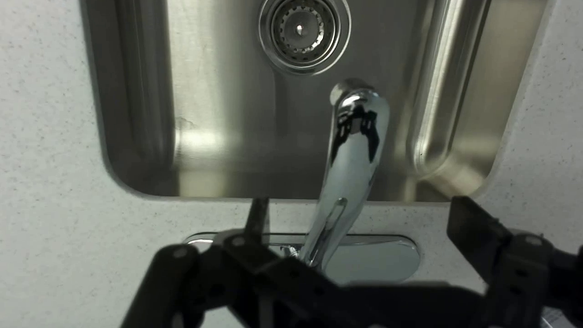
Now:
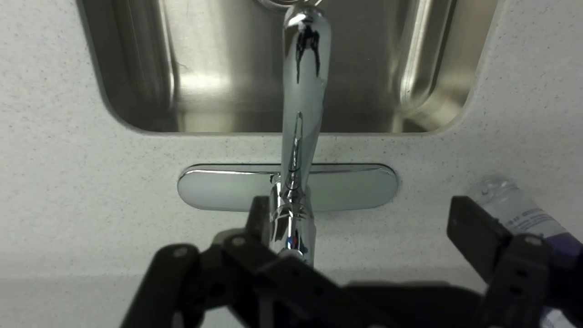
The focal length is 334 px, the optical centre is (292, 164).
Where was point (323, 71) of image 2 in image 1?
[378, 153]
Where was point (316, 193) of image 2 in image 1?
[332, 267]
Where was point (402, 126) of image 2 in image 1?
[415, 190]
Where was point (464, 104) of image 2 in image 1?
[488, 174]
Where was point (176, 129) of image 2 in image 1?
[178, 191]
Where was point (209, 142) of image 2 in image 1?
[217, 209]
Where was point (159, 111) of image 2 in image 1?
[160, 169]
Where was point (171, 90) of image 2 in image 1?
[175, 147]
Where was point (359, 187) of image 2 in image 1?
[378, 261]
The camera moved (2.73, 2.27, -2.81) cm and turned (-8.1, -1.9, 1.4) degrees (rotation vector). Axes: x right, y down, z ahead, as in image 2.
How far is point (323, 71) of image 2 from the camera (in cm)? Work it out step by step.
In image 1: (378, 153)
Lens distortion: small
Without the rotation = (378, 153) rotated by (8.1, 1.9, -1.4) degrees = (390, 103)
Disparity in x = 390 - 323 = 67 px
Pixels from centre = 390 - 292 = 98 px
Depth = (focal length × move right - pixels from centre × move ahead) / disparity = (334 × 2.73 - 98 × (-2.81)) / 67 = (911.82 - (-275.38)) / 67 = 1187.2 / 67 = 17.7 cm
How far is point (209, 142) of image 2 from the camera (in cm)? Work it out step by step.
In image 1: (217, 209)
Lens distortion: small
Without the rotation = (217, 209) rotated by (8.1, 1.9, -1.4) degrees = (230, 163)
Disparity in x = 230 - 209 = 21 px
Pixels from centre = 230 - 292 = -62 px
Depth = (focal length × move right - pixels from centre × move ahead) / disparity = (334 × 2.73 - (-62) × (-2.81)) / 21 = (911.82 - 174.22) / 21 = 737.6 / 21 = 35.1 cm
